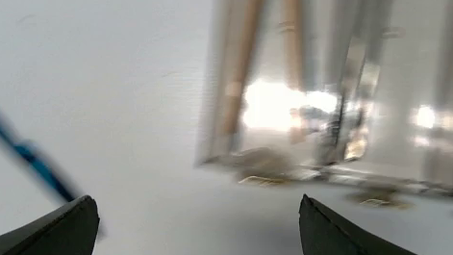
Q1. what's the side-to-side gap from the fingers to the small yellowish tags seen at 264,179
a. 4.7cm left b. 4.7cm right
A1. b

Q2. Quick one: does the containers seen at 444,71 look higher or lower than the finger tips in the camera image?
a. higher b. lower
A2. a

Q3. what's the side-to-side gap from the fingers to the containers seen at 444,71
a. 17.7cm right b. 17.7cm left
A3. a

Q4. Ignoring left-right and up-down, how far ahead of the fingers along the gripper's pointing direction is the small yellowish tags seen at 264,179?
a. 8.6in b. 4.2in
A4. b

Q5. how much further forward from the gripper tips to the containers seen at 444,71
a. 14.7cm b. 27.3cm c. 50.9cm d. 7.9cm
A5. a

